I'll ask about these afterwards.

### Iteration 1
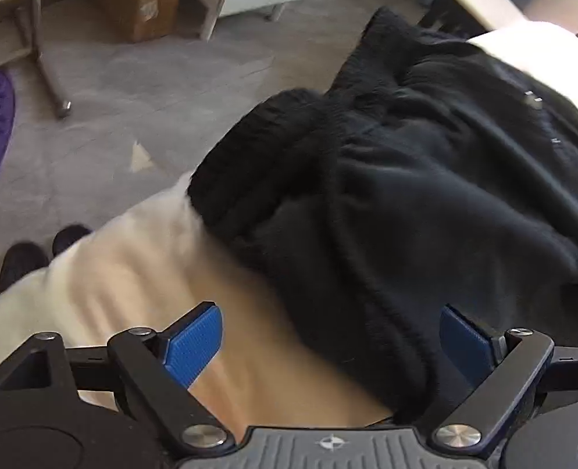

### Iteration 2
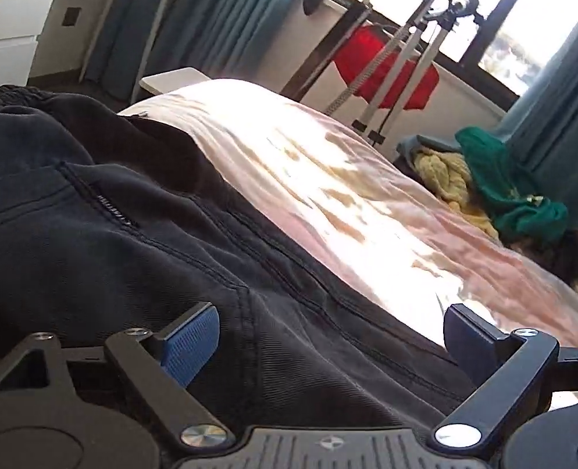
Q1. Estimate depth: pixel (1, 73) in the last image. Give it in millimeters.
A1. 962 mm.

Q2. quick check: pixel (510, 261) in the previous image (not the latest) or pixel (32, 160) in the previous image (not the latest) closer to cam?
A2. Pixel (510, 261) in the previous image (not the latest).

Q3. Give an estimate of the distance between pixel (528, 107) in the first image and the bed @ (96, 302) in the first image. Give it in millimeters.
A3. 397 mm.

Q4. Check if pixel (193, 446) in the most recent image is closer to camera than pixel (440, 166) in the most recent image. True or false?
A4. True.

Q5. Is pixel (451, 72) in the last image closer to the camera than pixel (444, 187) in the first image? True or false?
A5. False.

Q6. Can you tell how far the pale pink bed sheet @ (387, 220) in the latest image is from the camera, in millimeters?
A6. 659 mm.

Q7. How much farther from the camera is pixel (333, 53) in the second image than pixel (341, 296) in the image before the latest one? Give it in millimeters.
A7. 870 mm.

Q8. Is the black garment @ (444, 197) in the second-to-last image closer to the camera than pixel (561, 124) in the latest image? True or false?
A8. True.

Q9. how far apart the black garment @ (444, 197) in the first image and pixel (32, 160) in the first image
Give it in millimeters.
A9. 932 mm.

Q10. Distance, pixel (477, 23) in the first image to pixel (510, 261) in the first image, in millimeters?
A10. 1171 mm.

